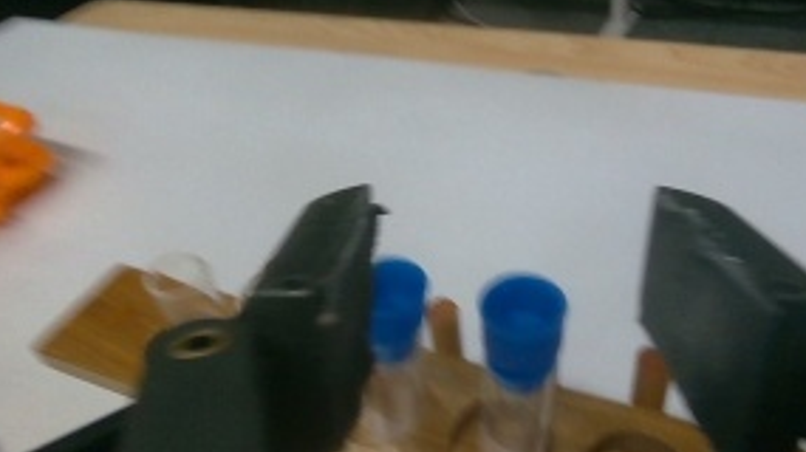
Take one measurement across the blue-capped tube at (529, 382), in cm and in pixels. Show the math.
True size ≈ 1.4 cm
Endpoints: (486, 382), (556, 383)
Size in the image = √((556 − 486)² + (383 − 382)²) = 70 px
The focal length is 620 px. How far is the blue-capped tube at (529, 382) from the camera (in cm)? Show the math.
Distance from the camera = focal length × true size / size in the image = 620 × 1.4 / 70 = 12.4 cm
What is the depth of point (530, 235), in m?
0.304
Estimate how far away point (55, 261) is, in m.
0.334
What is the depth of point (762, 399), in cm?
7.0
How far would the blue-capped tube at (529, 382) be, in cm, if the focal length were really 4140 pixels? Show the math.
Distance from the camera = focal length × true size / size in the image = 4140 × 1.4 / 70 = 82.8 cm
